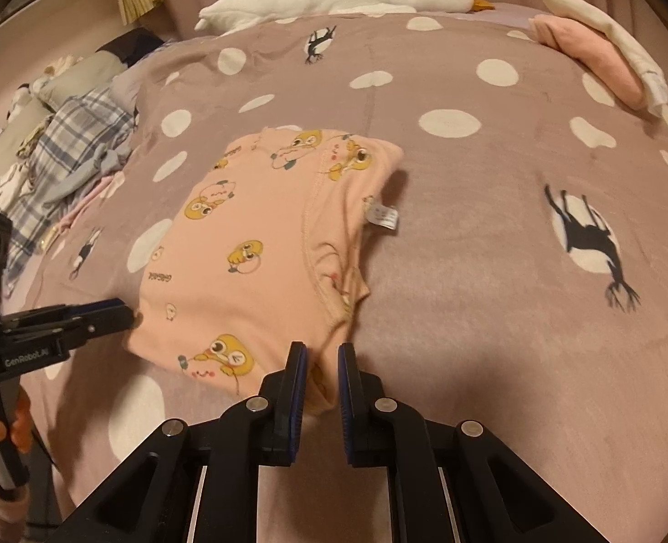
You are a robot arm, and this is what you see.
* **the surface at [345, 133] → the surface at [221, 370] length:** 18 centimetres
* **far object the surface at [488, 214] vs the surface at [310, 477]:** The surface at [488, 214]
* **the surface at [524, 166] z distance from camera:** 18 centimetres
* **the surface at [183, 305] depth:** 16 centimetres
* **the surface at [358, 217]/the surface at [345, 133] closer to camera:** The surface at [358, 217]
